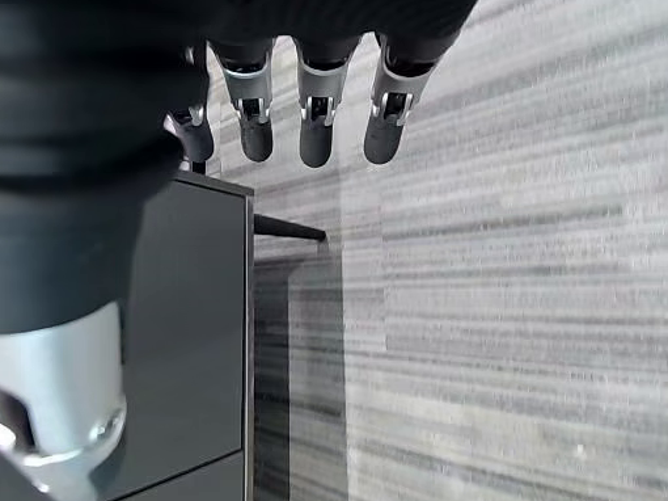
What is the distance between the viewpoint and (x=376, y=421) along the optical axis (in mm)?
719

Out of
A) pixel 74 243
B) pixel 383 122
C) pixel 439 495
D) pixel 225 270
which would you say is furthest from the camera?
pixel 439 495

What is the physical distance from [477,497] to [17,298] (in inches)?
27.63

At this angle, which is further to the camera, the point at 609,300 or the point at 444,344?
the point at 444,344

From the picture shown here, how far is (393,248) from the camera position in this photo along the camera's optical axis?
2.411 feet

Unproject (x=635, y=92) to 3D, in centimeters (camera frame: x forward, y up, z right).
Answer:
(56.6, 19.7, 37.4)

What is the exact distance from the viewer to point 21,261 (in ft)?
0.183

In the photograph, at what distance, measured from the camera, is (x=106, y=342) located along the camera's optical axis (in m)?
0.070

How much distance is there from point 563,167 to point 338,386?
50.2cm

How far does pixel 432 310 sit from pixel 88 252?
2.157ft

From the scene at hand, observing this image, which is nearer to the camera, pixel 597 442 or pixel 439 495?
pixel 597 442

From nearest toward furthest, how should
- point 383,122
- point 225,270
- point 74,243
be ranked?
point 74,243
point 383,122
point 225,270

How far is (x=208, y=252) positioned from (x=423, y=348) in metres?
0.378

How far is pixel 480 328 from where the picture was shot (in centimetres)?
64.0

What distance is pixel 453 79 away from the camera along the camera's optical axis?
0.704 meters

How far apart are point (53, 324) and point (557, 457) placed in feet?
2.152

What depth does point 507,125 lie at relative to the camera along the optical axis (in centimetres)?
64.9

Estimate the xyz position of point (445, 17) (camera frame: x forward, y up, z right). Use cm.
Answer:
(8.8, 4.7, 2.2)

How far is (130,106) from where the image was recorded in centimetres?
6.2

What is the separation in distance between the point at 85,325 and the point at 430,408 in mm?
673

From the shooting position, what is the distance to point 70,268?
61 mm

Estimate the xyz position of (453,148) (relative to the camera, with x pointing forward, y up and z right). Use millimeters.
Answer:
(692, 163, 190)

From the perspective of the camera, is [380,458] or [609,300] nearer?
[609,300]
